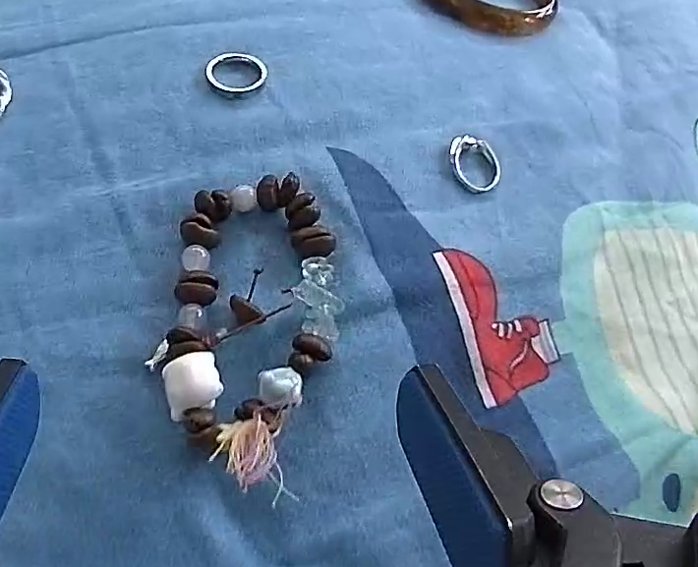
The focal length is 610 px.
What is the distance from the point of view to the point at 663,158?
0.230m

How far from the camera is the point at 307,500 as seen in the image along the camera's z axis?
0.143 m

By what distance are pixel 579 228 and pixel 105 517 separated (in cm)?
17.1

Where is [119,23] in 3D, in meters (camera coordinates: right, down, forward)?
(-0.087, -0.101, 0.207)

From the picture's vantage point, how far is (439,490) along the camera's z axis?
99mm

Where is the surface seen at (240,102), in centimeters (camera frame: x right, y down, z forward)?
(-3.6, -6.1, 19.7)

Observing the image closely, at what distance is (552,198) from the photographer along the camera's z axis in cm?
20.5

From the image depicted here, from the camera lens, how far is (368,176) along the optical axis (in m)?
0.191

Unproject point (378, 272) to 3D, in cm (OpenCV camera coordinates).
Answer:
(0.9, -0.3, 17.5)

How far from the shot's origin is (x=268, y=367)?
0.509 feet

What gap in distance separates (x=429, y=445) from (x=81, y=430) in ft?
0.287

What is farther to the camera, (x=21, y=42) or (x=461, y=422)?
(x=21, y=42)

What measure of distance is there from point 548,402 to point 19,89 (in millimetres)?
203

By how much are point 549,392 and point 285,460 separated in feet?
0.259

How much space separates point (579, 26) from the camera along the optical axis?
27.2 centimetres

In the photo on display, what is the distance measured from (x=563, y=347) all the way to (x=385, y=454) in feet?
0.218

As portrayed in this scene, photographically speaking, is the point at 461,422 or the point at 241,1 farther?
the point at 241,1

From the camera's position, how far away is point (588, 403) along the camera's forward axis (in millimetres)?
172

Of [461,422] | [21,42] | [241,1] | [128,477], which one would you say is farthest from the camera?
[241,1]

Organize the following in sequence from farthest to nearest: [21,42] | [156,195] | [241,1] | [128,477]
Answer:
[241,1] → [21,42] → [156,195] → [128,477]

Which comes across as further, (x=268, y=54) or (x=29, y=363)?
(x=268, y=54)

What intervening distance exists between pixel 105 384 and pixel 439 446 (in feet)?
0.294

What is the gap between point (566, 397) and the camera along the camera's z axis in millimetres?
172
